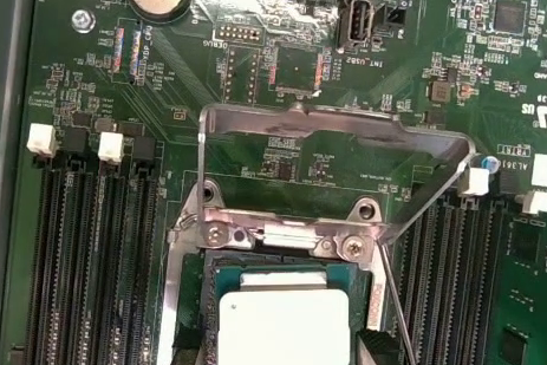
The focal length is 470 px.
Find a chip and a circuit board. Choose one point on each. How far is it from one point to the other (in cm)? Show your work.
Chip: pixel (509, 12), depth: about 16.6 cm
Circuit board: pixel (457, 60), depth: about 16.6 cm
Gap across the image: about 2.6 cm
Depth gap = 16.6 - 16.6 = 0.0 cm
Distance = sqrt(gap across the image^2 + depth gap^2) = sqrt(2.6^2 + 0.0^2) = 2.6 cm
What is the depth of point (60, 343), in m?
0.156
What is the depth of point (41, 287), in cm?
15.4
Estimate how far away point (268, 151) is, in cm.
16.1
